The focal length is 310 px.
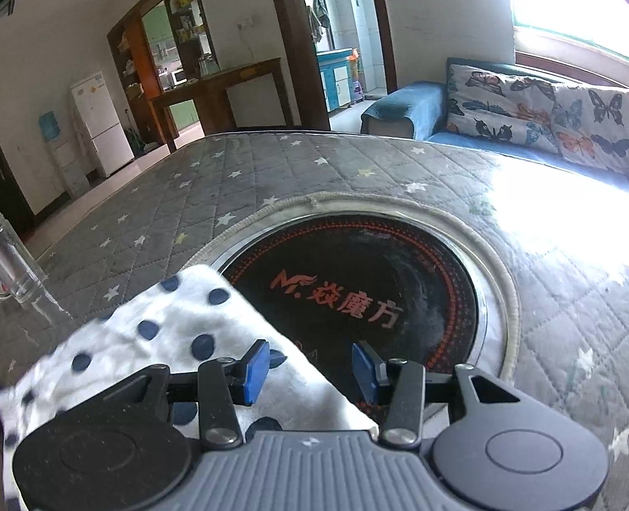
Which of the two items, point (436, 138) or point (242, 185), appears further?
point (436, 138)

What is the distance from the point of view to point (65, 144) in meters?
2.862

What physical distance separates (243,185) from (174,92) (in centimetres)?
199.1

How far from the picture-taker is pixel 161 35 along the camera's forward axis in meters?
3.168

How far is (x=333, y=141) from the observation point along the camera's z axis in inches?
19.95

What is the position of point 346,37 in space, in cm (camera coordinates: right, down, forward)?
(43.9, -296.8, 334.7)

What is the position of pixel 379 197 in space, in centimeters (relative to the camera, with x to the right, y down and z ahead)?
(7.4, -6.6, 33.7)

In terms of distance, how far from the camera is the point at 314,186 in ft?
1.250

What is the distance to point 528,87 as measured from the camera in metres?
1.067

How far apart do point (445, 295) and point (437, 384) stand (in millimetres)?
150

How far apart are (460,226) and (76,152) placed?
15.041ft

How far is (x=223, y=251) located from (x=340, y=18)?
170.22 inches

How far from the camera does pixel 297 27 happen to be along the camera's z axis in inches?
73.73

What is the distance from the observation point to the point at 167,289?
0.240 meters

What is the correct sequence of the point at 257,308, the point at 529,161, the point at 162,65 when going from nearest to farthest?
the point at 257,308 → the point at 529,161 → the point at 162,65

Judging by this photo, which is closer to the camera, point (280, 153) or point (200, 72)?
point (280, 153)

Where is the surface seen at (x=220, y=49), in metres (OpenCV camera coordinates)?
(-0.854, -1.925, 2.263)

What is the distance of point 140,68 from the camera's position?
3127 mm

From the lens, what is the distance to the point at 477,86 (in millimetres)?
1234

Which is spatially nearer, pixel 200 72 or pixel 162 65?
pixel 200 72

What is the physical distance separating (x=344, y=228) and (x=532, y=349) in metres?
0.209

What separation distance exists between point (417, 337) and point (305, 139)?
1.466 feet

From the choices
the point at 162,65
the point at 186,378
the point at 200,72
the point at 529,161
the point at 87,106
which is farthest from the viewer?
the point at 162,65
